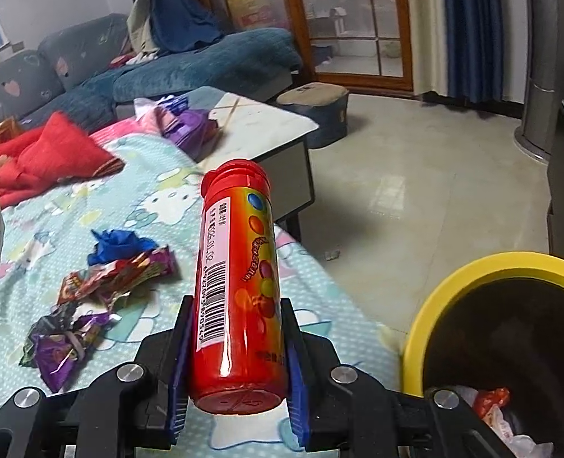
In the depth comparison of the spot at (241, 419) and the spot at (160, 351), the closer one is the spot at (160, 351).
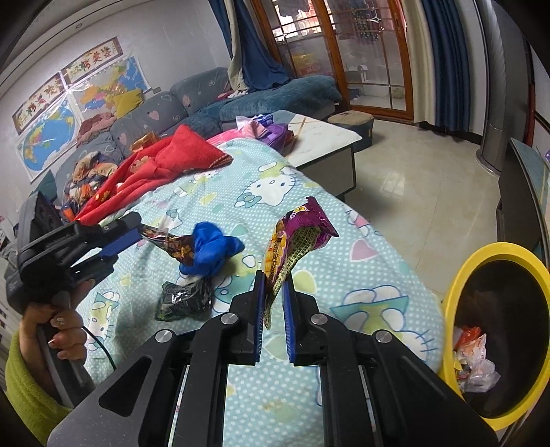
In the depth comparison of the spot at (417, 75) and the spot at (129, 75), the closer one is the spot at (417, 75).
